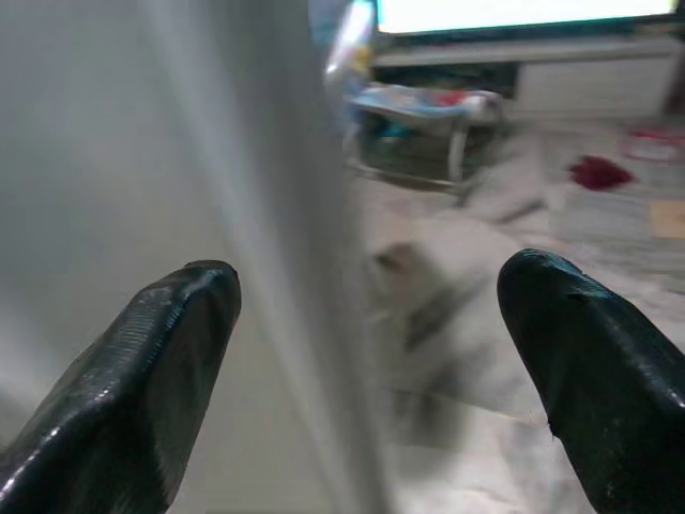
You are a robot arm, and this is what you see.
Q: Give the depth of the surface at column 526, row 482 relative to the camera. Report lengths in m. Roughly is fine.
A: approx. 0.80 m
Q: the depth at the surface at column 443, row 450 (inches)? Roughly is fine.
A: approx. 33 in
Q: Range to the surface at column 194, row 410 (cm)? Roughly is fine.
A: approx. 8 cm
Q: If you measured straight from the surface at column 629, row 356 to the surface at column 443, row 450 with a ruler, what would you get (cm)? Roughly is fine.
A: approx. 88 cm
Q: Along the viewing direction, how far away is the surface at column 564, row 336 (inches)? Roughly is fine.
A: approx. 3 in
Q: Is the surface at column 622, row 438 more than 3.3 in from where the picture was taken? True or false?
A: false
